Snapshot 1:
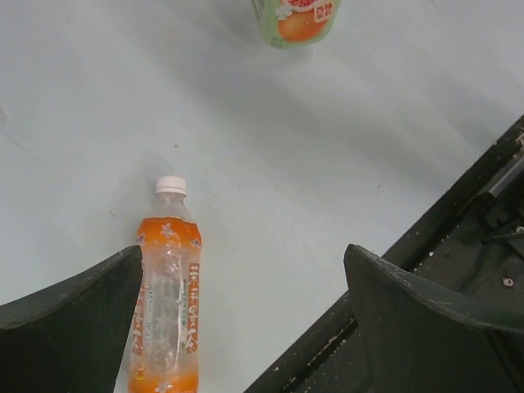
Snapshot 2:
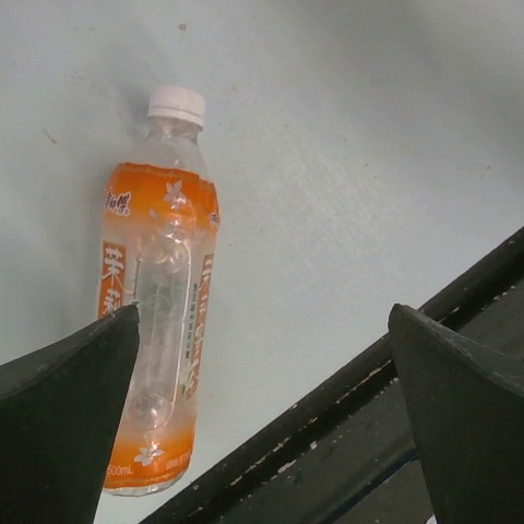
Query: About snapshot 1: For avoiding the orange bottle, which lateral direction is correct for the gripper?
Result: Right.
